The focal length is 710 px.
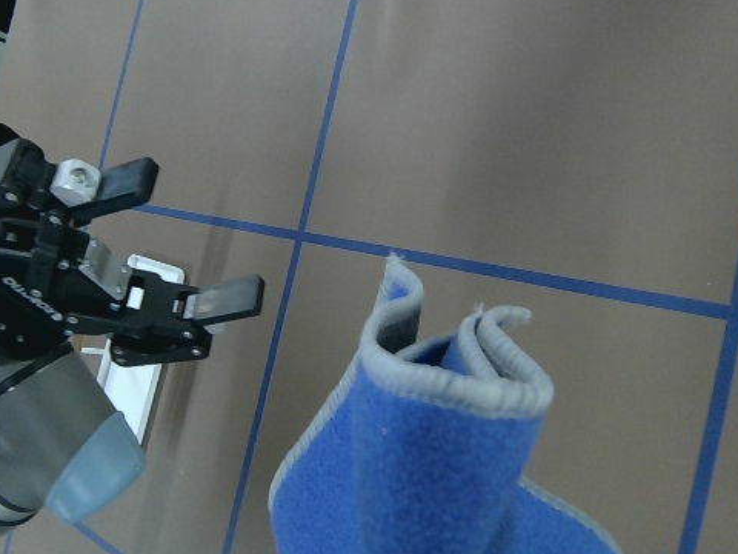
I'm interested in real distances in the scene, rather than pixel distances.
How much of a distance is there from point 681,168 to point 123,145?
71.4 cm

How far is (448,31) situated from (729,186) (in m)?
0.286

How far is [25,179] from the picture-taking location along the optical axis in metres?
0.358

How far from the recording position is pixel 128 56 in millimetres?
978

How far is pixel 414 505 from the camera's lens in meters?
0.167

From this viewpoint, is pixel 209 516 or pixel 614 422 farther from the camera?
pixel 209 516

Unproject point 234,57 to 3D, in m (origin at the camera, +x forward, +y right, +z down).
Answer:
(0.833, -0.160, -0.261)

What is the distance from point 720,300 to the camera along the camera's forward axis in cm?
48.2

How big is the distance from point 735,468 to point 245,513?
448 mm

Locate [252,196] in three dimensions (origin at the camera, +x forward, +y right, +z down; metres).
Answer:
(0.776, -0.128, -0.089)

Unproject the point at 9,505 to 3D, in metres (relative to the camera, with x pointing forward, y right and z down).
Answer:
(0.461, -0.235, 0.150)

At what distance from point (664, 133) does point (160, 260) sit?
58.3 cm

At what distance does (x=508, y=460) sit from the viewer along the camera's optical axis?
6.55 inches

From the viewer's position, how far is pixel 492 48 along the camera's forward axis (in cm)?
61.9

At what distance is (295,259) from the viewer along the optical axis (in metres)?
0.722

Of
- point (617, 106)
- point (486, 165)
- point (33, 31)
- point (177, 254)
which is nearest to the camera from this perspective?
point (617, 106)

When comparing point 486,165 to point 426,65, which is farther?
point 426,65

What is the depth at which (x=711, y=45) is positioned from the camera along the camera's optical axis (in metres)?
0.510

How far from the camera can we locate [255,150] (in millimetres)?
785

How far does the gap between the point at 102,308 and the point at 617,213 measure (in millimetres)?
367

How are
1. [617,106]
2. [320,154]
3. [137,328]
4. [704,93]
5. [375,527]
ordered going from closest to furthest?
[375,527], [137,328], [704,93], [617,106], [320,154]

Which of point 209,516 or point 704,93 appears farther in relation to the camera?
point 209,516

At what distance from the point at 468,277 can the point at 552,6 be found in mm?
235
